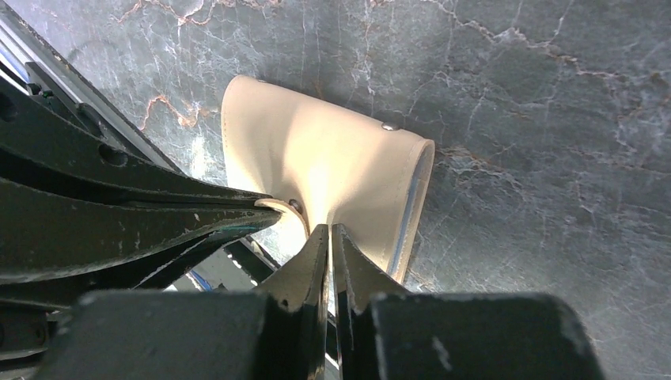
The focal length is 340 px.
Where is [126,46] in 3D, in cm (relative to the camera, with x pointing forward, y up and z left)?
(25.9, 11.1, 15.8)

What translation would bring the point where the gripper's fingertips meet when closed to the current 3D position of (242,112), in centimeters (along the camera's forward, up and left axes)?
(1.7, 5.5, 4.3)

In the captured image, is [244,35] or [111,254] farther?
[244,35]

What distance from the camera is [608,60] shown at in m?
0.087

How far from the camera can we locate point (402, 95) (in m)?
0.126

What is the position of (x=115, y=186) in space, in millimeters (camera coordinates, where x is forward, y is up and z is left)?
(102, 1, 66)

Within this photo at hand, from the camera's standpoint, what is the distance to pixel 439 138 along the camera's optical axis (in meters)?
0.122

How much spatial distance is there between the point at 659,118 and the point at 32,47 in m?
0.591

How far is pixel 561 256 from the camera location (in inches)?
4.26

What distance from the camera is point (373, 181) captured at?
13.1 cm

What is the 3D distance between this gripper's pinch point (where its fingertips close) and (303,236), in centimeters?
2.7

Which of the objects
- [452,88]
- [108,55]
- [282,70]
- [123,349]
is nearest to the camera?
[123,349]

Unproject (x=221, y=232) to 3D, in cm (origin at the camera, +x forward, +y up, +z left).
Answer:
(14.8, -1.8, 4.8)

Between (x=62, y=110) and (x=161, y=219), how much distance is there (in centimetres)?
38.0

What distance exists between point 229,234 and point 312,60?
0.086 m

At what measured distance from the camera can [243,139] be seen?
0.171 metres

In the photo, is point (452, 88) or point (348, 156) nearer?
point (452, 88)

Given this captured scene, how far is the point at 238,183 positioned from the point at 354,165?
7.9cm

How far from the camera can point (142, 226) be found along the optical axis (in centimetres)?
10.5

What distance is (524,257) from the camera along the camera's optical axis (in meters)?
0.116

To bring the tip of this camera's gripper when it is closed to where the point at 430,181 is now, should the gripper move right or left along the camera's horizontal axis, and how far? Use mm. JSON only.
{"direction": "right", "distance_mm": 38}

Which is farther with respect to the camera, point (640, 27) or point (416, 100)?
point (416, 100)

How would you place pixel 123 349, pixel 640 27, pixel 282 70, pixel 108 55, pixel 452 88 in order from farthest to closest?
1. pixel 108 55
2. pixel 282 70
3. pixel 452 88
4. pixel 640 27
5. pixel 123 349

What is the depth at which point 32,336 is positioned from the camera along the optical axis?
0.295 ft

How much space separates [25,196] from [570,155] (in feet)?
0.456

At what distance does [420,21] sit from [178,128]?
0.195m

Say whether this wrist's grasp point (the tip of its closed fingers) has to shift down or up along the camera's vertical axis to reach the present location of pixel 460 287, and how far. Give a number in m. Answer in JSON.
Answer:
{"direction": "down", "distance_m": 0.022}
